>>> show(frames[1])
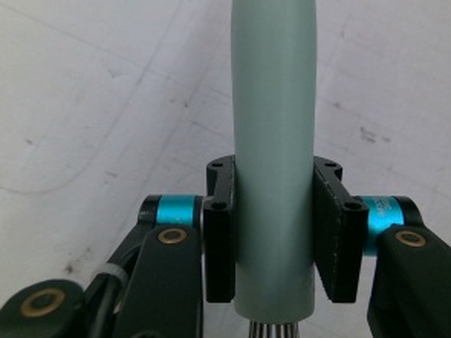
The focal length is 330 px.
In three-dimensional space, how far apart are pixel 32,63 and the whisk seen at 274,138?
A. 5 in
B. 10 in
A. 5 in

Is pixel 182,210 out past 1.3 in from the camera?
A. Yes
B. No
A. Yes

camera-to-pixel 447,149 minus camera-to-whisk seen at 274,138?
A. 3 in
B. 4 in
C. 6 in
A. 3 in

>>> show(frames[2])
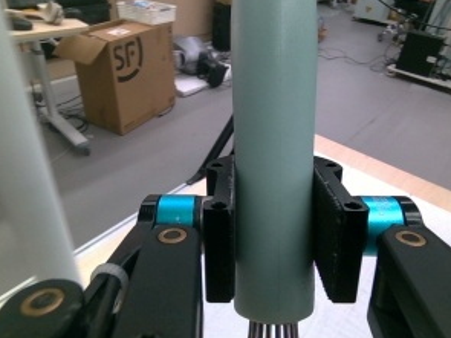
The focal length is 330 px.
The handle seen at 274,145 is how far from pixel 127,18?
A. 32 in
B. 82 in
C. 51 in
B. 82 in

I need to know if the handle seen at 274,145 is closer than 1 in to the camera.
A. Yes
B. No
B. No

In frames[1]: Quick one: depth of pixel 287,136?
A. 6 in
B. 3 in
B. 3 in

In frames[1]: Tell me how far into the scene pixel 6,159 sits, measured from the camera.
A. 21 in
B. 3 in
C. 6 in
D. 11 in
C. 6 in

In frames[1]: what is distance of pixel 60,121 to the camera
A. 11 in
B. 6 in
B. 6 in

